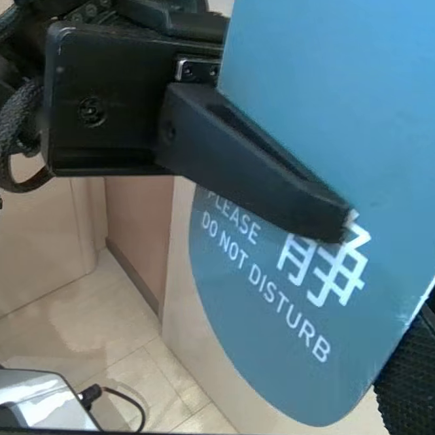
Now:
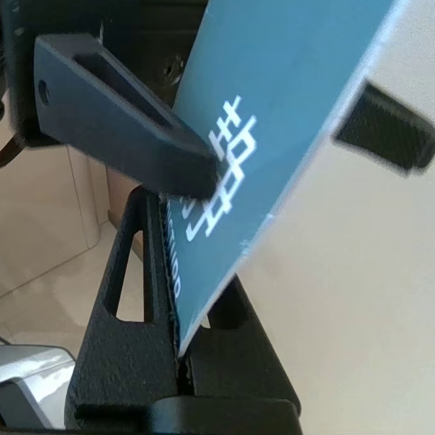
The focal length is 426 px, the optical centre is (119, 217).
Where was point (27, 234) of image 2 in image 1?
[25, 258]
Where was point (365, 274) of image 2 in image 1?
hidden
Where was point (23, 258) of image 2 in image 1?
[21, 282]
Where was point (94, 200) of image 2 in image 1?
[93, 227]
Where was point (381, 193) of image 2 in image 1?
hidden
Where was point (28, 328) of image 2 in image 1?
[22, 352]
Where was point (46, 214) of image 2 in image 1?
[45, 239]
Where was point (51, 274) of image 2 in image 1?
[47, 299]
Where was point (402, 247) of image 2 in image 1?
hidden
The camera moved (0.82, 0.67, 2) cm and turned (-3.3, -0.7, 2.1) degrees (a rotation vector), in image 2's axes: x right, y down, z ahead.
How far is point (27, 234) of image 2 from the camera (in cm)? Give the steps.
Same point in image 1: (25, 258)
Lens distortion: small
Corrected for the turn = (25, 258) rotated by (3.3, 0.7, -2.1) degrees = (32, 237)
Shift in x = 32 - 27 = 5 px, too small to triangulate
Depth ≈ 95.5 cm
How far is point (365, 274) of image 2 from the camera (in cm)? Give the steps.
Same point in image 1: hidden, so can't triangulate
Depth ≈ 42.1 cm
